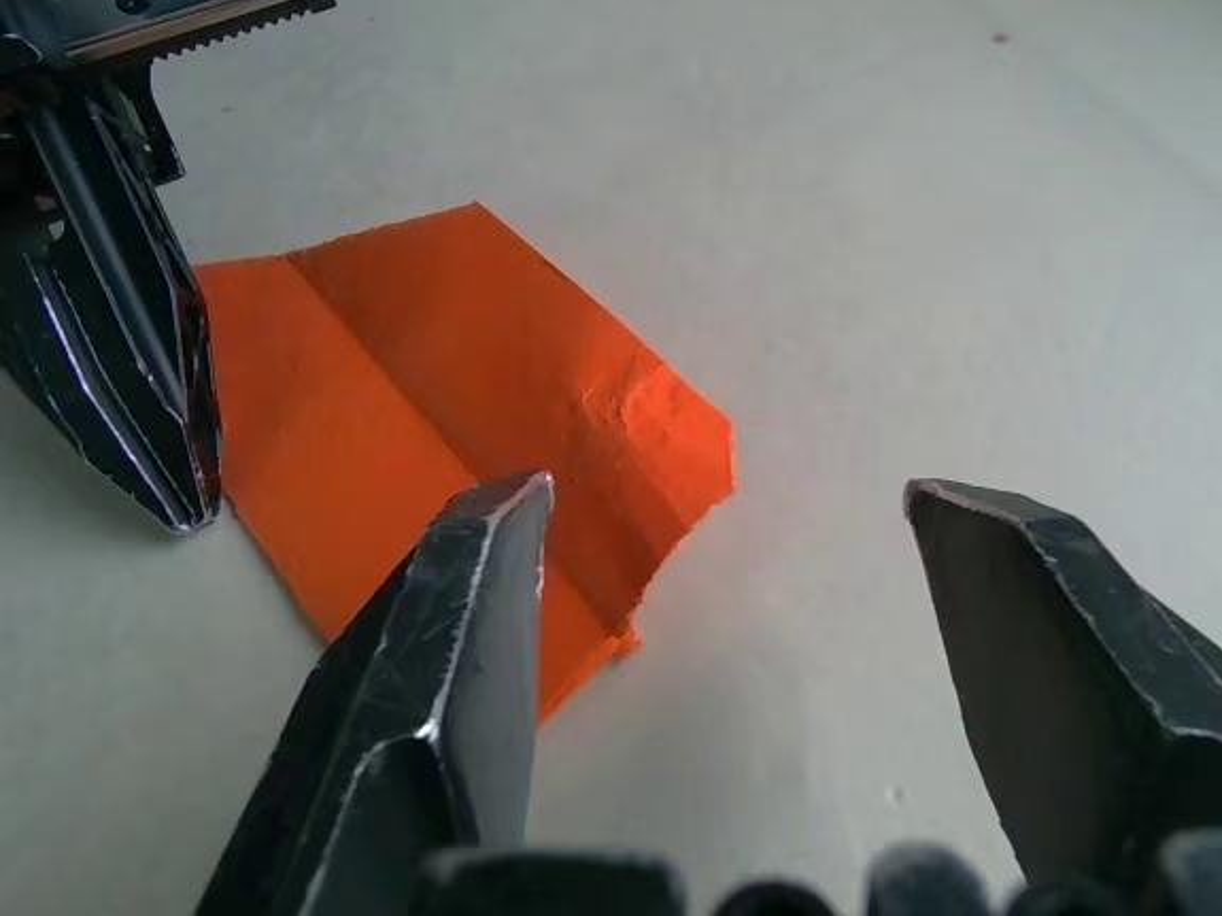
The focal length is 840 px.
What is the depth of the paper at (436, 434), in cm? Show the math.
Actual size ≈ 7.0 cm
Opposite edges: (296, 596), (569, 282)
Apparent size = √((569 − 296)² + (596 − 282)²) = 416 px
Distance = focal length × actual size ÷ apparent size = 840 × 7.0 ÷ 416 = 14.1 cm
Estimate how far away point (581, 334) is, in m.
0.141
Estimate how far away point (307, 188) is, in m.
0.195
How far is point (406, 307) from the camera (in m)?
0.155
